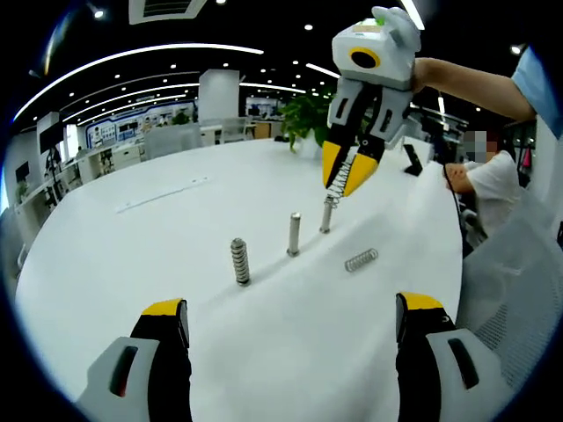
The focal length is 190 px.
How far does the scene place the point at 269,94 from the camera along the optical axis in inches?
214.04

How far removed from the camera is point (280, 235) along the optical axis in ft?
0.929

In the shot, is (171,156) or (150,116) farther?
(150,116)

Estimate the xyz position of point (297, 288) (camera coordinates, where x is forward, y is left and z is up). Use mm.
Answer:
(197, -9, -83)

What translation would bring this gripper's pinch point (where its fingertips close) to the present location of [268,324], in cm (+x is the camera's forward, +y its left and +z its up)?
(4.0, 2.3, -4.7)

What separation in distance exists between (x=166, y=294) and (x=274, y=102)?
6643 mm

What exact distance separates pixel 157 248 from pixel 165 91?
690.2 cm

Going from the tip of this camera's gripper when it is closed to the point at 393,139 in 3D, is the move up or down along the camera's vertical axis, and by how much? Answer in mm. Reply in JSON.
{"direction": "up", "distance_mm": 130}

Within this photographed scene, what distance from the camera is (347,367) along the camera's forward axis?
0.380ft

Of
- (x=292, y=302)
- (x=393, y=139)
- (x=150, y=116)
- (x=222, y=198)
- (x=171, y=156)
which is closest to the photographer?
(x=393, y=139)

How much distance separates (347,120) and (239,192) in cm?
29.9

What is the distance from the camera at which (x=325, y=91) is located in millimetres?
562

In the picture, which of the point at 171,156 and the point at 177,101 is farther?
the point at 177,101

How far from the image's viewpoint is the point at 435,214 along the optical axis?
1.214 feet

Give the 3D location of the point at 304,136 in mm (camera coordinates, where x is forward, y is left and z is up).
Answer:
(687, -59, 303)

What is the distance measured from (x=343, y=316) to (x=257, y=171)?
1.554 ft

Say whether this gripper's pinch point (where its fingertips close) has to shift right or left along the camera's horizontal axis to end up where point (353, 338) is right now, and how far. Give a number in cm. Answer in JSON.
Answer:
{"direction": "right", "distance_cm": 5.7}

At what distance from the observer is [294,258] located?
9.46 inches

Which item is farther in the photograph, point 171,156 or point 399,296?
point 171,156

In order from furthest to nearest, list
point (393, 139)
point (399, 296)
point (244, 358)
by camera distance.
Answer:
point (393, 139), point (244, 358), point (399, 296)

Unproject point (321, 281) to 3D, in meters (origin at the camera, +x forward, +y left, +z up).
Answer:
(0.207, -0.037, -0.079)

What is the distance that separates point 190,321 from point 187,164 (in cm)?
63.6

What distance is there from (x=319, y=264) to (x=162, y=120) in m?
6.757

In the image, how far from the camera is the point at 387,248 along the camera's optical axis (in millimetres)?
262

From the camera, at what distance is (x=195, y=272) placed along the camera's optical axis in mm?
205

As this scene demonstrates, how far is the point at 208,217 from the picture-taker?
0.315m

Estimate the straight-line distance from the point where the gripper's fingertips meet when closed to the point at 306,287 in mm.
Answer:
88
